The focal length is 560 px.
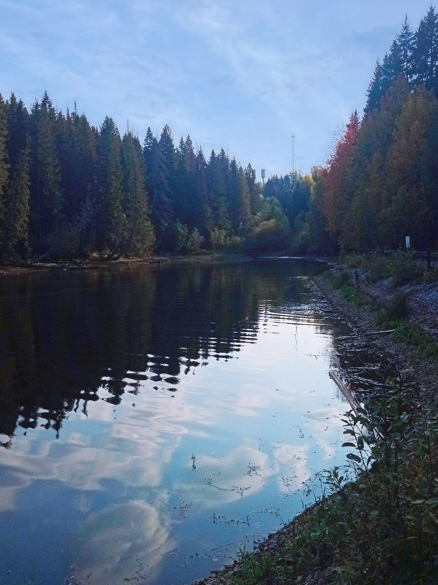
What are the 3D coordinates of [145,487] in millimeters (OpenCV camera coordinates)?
(-1141, 3011, 8888)

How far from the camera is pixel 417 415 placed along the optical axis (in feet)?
31.7

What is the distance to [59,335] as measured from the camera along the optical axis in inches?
837

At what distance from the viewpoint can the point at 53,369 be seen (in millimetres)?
16147

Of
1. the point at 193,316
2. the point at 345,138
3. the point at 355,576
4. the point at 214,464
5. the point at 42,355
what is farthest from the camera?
the point at 345,138

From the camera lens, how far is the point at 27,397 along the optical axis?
13617 millimetres

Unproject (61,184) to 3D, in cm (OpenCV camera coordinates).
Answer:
(-2168, -1484, 7720)

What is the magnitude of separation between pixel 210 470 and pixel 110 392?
5.19 m

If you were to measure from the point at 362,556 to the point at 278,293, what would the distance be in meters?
33.1

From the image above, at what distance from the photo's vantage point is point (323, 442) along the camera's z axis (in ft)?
35.2

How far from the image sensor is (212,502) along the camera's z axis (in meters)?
8.37

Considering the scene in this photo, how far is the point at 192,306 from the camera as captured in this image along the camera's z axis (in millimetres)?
30433

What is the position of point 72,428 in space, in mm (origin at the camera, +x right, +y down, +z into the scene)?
(-2933, 2736, 11519)

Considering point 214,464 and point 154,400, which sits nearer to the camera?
point 214,464

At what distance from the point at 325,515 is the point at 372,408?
1.50 metres

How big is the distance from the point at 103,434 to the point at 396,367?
22.8 ft

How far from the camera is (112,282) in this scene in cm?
4439

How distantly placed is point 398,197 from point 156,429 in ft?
105

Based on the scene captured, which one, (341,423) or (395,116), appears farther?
(395,116)

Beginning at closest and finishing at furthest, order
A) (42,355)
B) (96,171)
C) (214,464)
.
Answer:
(214,464) < (42,355) < (96,171)

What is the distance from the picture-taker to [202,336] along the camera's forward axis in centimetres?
2204

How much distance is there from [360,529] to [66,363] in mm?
13200

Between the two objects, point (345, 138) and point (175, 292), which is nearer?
point (175, 292)
